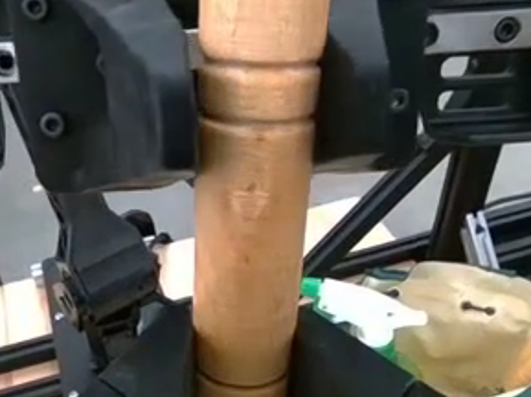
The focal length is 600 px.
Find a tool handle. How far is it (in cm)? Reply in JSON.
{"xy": [265, 157], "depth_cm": 8.0}
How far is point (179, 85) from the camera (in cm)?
7.2
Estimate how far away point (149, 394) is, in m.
0.072
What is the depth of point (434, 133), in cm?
15.5
